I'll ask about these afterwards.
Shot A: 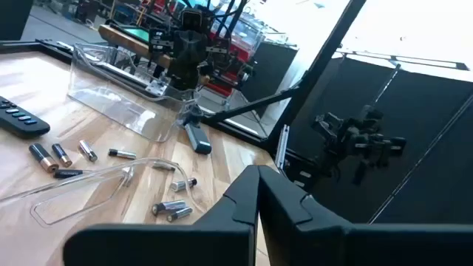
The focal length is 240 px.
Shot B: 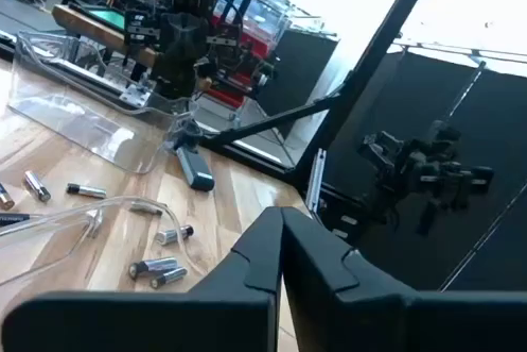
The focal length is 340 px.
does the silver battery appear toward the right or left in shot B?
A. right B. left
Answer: B.
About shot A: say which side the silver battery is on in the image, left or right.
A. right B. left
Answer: B.
